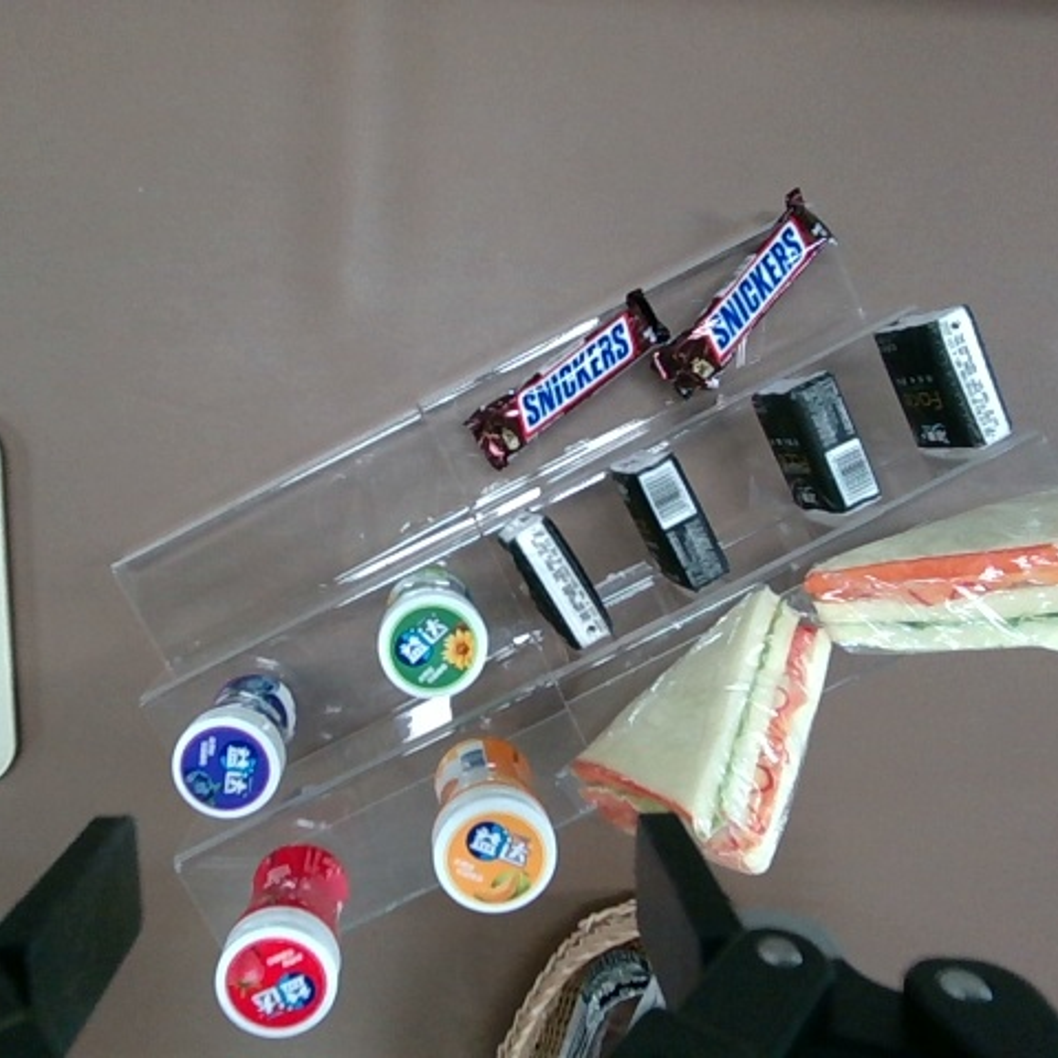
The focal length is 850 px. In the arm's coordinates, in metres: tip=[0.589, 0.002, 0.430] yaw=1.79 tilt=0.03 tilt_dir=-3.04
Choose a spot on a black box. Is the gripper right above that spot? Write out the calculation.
Black box: at (803, 413)
Going straight down, the gripper lands at: (436, 542)
Gap right in the image ~ 0.198 m
Gap up in the image ~ 0.080 m
Image right, in the arm's axes = (cos(yaw), sin(yaw)) = (cos(1.79), sin(1.79)) = (-0.217, 0.976)
Image up, in the arm's axes = (-sin(yaw), cos(yaw)) = (-0.976, -0.217)
Move = gap right * image right + gap up * image up = 0.198 * (-0.217, 0.976) + 0.080 * (-0.976, -0.217) = (-0.121, 0.176) m
Goal = tip + move = (0.589, 0.002) + (-0.121, 0.176) = (0.468, 0.178) m
Distance to move = sqrt((-0.121)**2 + 0.176**2) = 0.214 m
Lined up (within 0.02 m)? 0.214 >= 0.02, so no
